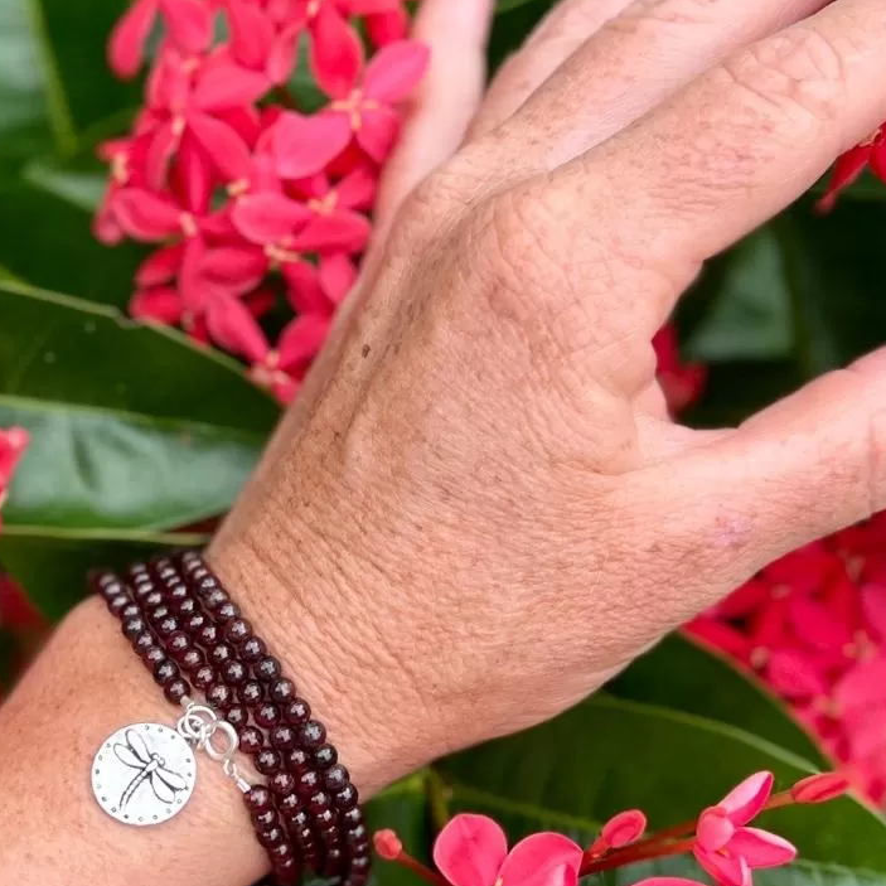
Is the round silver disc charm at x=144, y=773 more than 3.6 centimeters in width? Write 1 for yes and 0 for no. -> 0
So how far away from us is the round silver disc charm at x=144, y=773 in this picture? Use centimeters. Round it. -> 34 centimeters
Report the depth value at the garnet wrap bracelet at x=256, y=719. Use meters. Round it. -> 0.34 meters
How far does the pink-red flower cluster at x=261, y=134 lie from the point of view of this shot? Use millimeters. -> 385 millimeters
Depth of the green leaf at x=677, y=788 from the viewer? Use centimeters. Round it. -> 38 centimeters
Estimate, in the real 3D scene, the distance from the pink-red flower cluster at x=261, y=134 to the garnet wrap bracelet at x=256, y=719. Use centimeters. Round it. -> 11 centimeters
